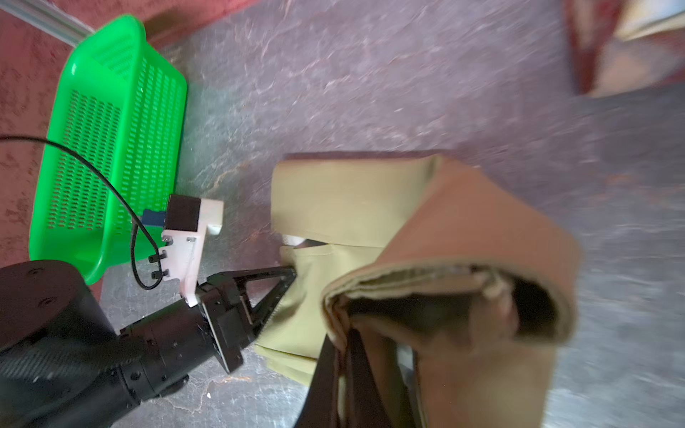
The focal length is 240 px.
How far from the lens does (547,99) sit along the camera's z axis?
20.7 cm

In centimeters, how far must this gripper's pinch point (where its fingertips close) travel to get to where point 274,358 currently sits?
22.0

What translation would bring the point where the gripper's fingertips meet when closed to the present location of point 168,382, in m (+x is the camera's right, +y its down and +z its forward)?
(-0.131, 0.077, 0.093)

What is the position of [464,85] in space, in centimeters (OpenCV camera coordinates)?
(12.4, -11.3, 23.7)

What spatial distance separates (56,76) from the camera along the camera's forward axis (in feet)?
1.564

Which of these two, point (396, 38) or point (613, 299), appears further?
point (396, 38)

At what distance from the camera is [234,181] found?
0.358 meters

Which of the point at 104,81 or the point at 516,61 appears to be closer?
the point at 516,61

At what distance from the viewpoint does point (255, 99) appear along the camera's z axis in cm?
36.1

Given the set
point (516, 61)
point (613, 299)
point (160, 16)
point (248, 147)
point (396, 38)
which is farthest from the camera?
point (160, 16)

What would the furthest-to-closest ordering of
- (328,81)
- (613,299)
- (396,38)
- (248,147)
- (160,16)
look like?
(160,16)
(248,147)
(328,81)
(396,38)
(613,299)

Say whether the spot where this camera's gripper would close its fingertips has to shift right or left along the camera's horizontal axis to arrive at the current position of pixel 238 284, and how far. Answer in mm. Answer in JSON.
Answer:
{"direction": "left", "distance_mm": 95}

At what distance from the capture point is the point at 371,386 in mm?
66

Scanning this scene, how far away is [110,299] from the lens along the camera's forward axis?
0.462 m

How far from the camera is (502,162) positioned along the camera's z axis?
21.6cm

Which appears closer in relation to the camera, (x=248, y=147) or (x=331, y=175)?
(x=331, y=175)

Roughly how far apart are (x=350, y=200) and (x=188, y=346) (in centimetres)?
18.7

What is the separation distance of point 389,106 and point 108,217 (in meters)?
0.373

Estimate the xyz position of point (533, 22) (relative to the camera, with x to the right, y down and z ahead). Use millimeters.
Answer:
(178, -158, 219)

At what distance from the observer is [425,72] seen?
25.6 cm

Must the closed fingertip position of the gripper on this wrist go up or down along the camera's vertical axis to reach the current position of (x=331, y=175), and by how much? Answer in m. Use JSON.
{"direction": "up", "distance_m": 0.085}

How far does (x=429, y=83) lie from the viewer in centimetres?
25.3

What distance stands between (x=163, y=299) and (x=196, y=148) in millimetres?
240

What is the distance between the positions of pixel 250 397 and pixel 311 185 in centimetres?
25.9

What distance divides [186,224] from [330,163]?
0.506 ft

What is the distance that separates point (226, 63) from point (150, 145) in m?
0.172

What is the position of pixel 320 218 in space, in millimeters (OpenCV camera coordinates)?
(-20, 11, 273)
